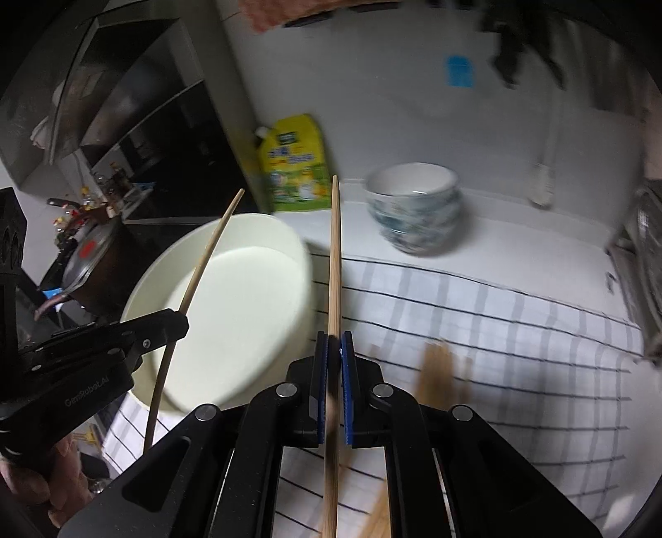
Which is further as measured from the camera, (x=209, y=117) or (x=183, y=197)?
(x=183, y=197)

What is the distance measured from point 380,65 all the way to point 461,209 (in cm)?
25.5

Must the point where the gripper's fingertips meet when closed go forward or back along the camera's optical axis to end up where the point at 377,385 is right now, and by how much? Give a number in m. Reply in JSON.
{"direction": "back", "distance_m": 0.051}

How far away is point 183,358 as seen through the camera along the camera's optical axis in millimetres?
276

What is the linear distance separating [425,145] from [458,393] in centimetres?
33.0

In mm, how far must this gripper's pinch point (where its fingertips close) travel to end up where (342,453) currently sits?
145

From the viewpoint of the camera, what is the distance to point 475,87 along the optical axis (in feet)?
0.713

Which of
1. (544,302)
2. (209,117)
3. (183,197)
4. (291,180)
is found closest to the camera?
(544,302)

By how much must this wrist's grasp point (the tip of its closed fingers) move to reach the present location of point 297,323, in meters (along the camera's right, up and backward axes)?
(-0.031, 0.001, -0.085)

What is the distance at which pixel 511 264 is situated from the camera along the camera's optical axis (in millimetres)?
290

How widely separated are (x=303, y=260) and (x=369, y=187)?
128 millimetres

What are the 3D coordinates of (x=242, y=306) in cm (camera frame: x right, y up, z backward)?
(-11.5, -3.1, -30.9)

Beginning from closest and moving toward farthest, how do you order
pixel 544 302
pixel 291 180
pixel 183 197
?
pixel 544 302, pixel 291 180, pixel 183 197

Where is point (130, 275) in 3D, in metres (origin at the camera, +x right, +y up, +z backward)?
(-0.361, 0.013, -0.349)

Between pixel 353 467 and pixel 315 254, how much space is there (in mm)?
269

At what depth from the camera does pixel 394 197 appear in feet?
0.840

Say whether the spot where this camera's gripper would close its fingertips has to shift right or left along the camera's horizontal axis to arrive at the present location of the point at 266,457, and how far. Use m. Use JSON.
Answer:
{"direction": "left", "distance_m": 0.016}

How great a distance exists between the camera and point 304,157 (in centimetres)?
39.4

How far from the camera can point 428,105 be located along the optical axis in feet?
0.881

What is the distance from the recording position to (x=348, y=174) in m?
0.414

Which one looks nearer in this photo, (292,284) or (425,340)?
(425,340)

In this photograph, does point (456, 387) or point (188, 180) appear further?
point (188, 180)

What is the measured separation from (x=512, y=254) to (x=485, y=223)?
72 mm

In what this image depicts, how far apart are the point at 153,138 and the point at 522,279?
716mm

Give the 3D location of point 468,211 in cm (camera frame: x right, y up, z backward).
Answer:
(22.0, 11.5, -36.0)

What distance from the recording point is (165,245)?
0.525 m

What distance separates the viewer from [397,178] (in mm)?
324
